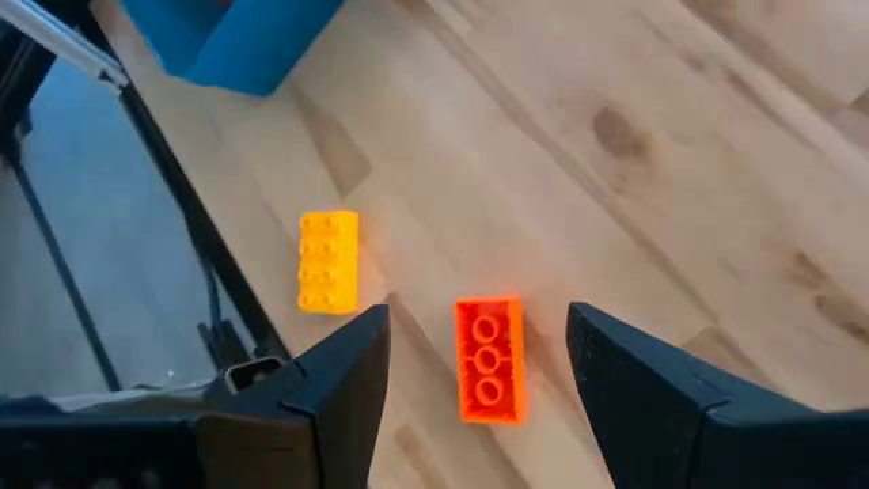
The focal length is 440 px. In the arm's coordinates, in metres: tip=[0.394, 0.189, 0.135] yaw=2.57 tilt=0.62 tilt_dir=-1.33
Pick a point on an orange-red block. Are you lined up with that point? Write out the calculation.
Orange-red block: at (490, 360)
Going straight down, the gripper lands at: (582, 292)
Error right in the picture ≈ -0.043 m
Error up in the picture ≈ -0.036 m
Picture right, in the arm's axes = (cos(yaw), sin(yaw)) = (cos(2.57), sin(2.57)) = (-0.841, 0.541)
Picture up, in the arm's axes = (-sin(yaw), cos(yaw)) = (-0.541, -0.841)
Move = error right × picture right + error up × picture up = -0.043 × (-0.841, 0.541) + (-0.036) × (-0.541, -0.841) = (0.056, 0.007) m
New position = tip + move = (0.394, 0.189) + (0.056, 0.007) = (0.450, 0.196) m
Length of the move = √(0.056² + 0.007²) = 0.056 m
Lined up (within 0.02 m)? 0.056 ≥ 0.02, so no
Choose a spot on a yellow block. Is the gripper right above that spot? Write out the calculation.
Yellow block: at (329, 261)
Going straight down, the gripper lands at: (582, 292)
Error right in the picture ≈ -0.145 m
Error up in the picture ≈ 0.016 m
Picture right, in the arm's axes = (cos(yaw), sin(yaw)) = (cos(2.57), sin(2.57)) = (-0.841, 0.541)
Picture up, in the arm's axes = (-sin(yaw), cos(yaw)) = (-0.541, -0.841)
Move = error right × picture right + error up × picture up = -0.145 × (-0.841, 0.541) + 0.016 × (-0.541, -0.841) = (0.113, -0.092) m
New position = tip + move = (0.394, 0.189) + (0.113, -0.092) = (0.507, 0.097) m
Length of the move = √(0.113² + (-0.092)²) = 0.146 m
Lined up (within 0.02 m)? 0.146 ≥ 0.02, so no
